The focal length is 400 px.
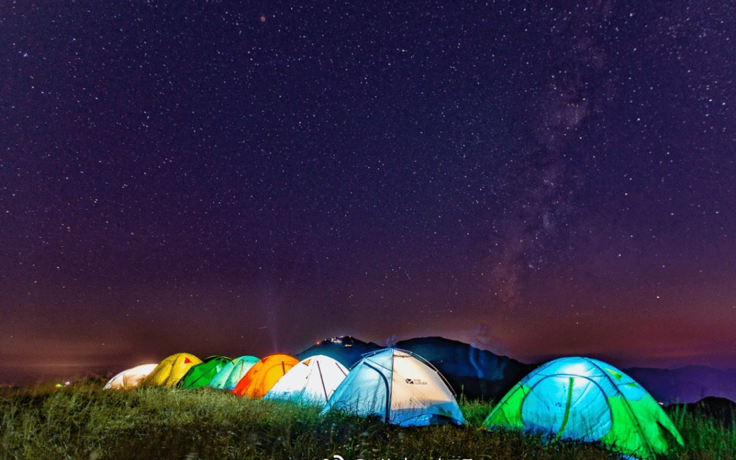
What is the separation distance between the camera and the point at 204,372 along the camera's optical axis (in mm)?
17766

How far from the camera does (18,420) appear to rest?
231 inches

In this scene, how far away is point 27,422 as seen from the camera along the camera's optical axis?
5.58 metres

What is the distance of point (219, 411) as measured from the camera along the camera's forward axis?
7.33 meters

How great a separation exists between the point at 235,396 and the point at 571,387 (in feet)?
28.9

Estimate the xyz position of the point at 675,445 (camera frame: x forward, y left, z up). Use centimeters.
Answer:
(734, -556, -390)

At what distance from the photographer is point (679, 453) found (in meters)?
6.86

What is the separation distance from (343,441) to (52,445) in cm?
380

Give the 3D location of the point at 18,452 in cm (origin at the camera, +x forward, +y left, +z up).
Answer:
(464, 401, -255)

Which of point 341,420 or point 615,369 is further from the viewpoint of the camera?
point 615,369

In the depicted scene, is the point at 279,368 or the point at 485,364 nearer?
the point at 279,368

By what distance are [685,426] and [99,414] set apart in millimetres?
10912

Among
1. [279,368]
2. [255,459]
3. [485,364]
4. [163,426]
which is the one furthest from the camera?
[485,364]

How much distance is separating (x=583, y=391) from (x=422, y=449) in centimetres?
466

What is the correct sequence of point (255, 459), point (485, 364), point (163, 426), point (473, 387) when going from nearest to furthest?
point (255, 459) → point (163, 426) → point (473, 387) → point (485, 364)

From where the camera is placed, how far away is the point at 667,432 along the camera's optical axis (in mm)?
7566

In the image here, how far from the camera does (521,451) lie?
229 inches

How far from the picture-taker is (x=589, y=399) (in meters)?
8.05

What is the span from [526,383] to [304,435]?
579cm

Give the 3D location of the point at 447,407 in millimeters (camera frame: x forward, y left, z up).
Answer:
(9117, -1788, -4007)

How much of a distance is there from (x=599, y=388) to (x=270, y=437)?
21.3ft

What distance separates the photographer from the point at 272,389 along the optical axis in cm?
1218

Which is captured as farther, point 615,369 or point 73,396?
point 615,369
